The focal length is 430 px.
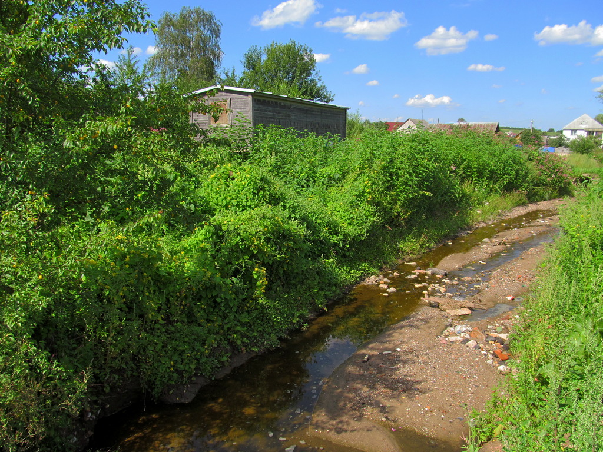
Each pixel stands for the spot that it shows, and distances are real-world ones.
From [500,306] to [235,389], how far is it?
4.97 meters

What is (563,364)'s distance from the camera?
3.97m

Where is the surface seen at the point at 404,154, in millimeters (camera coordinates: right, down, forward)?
(2762, -1923, 11453)

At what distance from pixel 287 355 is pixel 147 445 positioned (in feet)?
7.55

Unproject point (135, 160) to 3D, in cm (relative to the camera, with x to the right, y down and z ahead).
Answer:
(-158, -62, 405)

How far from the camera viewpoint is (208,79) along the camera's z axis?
1137 inches

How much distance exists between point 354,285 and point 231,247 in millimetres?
3389

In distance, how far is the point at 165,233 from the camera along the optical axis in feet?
20.7

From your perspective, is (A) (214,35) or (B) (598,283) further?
(A) (214,35)

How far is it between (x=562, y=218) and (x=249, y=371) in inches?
335

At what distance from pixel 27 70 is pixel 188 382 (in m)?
3.77

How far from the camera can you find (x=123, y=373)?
192 inches

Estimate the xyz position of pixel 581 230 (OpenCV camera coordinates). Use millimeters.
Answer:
(4720, 74, 7184)

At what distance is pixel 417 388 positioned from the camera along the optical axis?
5133mm

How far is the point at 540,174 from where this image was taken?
63.3 ft

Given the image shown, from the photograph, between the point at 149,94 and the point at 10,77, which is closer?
the point at 10,77

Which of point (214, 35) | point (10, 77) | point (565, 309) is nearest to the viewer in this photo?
point (10, 77)

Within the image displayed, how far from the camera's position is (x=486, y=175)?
54.5ft

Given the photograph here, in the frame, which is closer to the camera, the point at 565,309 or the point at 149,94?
the point at 149,94

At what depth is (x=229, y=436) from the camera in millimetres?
4539

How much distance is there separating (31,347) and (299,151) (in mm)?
8126

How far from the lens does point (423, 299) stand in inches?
323

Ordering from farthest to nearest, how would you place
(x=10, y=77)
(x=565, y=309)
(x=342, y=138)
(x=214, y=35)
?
1. (x=214, y=35)
2. (x=342, y=138)
3. (x=565, y=309)
4. (x=10, y=77)
